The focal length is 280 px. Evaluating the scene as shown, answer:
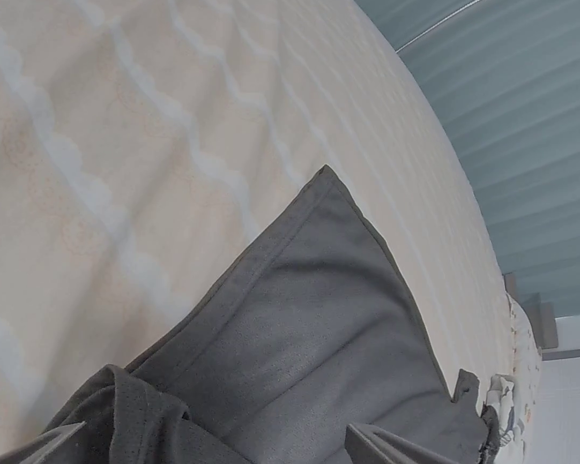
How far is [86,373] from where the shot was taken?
0.282 ft

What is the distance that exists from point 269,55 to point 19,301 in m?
0.314

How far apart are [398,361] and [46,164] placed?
319 mm

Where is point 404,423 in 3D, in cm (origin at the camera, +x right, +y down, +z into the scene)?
(13.0, 18.5, 24.3)

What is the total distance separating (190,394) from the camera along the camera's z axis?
0.355 feet

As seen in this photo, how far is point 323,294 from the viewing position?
0.204 metres

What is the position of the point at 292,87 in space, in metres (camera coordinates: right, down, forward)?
(0.009, -0.154, 0.296)

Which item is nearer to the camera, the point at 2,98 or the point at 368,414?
the point at 2,98

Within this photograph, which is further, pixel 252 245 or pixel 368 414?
pixel 368 414

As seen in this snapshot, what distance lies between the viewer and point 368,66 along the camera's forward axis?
0.594 meters

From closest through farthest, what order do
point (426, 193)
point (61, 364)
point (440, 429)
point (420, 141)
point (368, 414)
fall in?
point (61, 364) < point (368, 414) < point (440, 429) < point (426, 193) < point (420, 141)

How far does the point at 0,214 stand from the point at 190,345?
4.33 inches

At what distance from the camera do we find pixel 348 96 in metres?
0.409

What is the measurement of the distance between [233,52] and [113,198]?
7.69 inches

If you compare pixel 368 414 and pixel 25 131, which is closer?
pixel 25 131

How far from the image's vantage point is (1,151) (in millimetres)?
88

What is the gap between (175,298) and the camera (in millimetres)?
129

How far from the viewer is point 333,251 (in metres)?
0.229

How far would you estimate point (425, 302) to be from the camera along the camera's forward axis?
14.42 inches

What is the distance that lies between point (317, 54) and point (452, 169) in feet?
2.314

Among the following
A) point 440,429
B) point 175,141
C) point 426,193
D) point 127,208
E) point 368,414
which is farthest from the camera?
point 426,193

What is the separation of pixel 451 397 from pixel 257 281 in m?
0.405

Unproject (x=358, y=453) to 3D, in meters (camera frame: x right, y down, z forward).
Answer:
(0.028, 0.072, 0.077)
